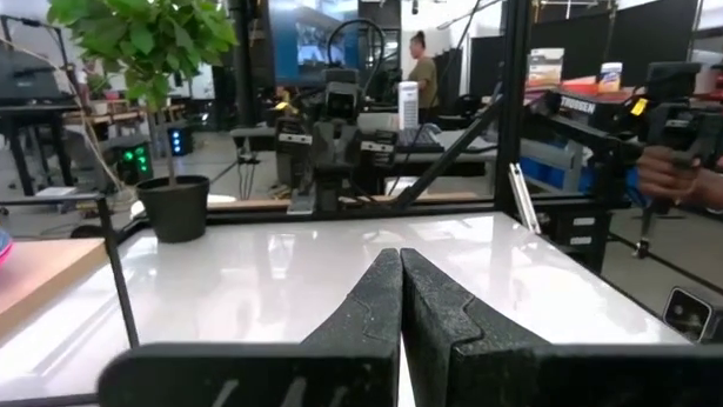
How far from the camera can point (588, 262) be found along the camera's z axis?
0.848 meters

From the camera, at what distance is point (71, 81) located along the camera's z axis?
367.6cm

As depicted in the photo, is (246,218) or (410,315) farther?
(246,218)

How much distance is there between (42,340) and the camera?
1.312 ft

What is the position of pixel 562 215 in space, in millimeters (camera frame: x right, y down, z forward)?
(443, 27, 831)

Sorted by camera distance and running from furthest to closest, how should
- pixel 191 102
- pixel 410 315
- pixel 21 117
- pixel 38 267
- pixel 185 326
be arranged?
pixel 191 102, pixel 21 117, pixel 185 326, pixel 38 267, pixel 410 315

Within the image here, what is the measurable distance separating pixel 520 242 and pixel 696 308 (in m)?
0.266

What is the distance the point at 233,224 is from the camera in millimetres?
736

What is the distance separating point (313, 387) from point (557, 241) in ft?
3.059

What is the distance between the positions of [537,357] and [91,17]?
652 mm

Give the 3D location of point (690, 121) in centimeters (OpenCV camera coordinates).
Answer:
(46.0, -11.4, 52.2)

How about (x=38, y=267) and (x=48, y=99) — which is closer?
(x=38, y=267)

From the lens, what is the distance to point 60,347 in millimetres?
389

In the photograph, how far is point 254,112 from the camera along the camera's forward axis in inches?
41.84

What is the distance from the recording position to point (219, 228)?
71.7 cm

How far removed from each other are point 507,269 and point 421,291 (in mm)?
493

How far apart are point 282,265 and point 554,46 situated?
119.81 inches

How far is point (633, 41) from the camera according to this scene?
8.121 feet

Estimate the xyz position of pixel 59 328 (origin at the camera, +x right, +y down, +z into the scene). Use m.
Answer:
(-0.335, 0.139, 0.420)

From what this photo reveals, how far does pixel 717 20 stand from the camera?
2.903 metres

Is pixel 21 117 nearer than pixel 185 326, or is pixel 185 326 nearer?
pixel 185 326

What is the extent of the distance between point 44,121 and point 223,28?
4.178 m

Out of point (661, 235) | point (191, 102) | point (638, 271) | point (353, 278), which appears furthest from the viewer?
point (191, 102)
